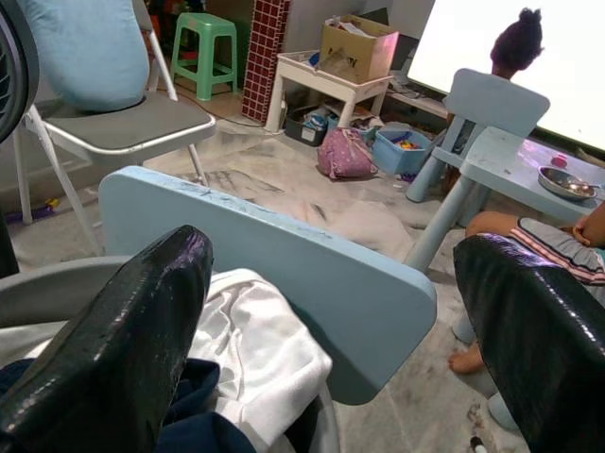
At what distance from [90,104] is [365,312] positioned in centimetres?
97.7

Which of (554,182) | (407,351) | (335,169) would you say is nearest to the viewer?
(407,351)

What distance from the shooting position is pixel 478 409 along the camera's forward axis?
1.041 m

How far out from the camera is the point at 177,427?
0.221 meters

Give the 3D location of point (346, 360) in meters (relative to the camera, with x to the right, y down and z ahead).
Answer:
(0.049, 0.157, 0.426)

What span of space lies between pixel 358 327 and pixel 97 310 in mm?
368

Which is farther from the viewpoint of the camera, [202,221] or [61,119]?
[61,119]

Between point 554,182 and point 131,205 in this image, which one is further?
point 554,182

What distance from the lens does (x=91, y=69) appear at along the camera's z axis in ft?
3.219

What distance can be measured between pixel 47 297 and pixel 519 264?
0.408 meters

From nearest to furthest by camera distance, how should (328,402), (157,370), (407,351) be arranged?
(157,370)
(328,402)
(407,351)

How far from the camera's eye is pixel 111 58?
1013mm

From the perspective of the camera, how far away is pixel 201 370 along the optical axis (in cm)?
29.4

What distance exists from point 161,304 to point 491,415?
3.992 feet

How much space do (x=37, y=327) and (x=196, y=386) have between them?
0.187 meters

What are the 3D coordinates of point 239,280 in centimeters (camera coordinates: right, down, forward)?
(-6.1, 5.8, 37.1)

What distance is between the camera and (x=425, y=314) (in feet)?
1.232

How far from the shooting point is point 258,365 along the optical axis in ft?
0.997

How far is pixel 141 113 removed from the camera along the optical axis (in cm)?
107.8

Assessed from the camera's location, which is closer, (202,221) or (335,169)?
(202,221)

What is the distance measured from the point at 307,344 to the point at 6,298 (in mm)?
270

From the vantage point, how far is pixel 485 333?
0.295 feet

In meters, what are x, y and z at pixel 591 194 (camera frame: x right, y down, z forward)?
(0.857, -0.080, 1.118)
